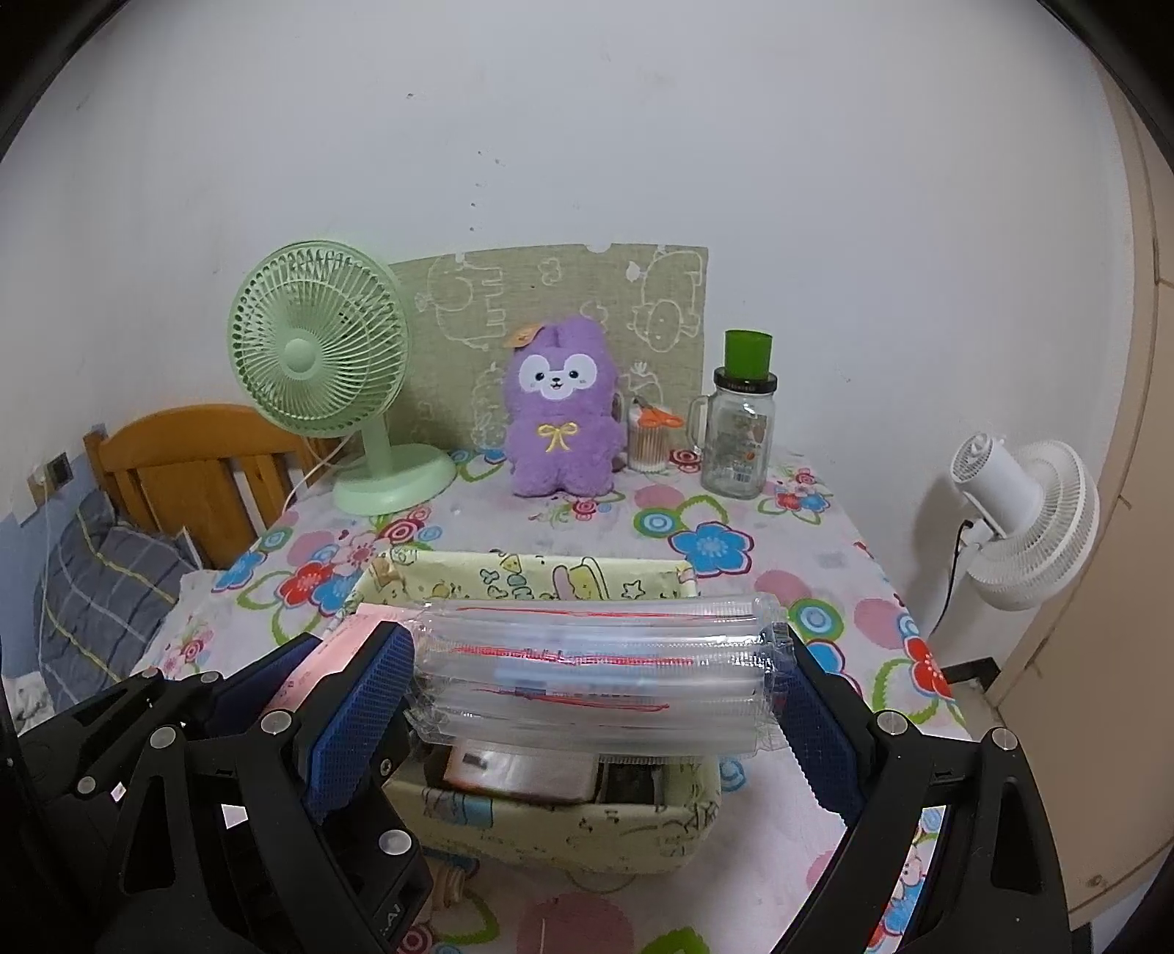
**Question:** Edge to edge, how wide is the purple plush toy at 564,439? Roughly is fine. Use a full sentence.
**Answer:** The breadth of the purple plush toy at 564,439 is about 12 cm.

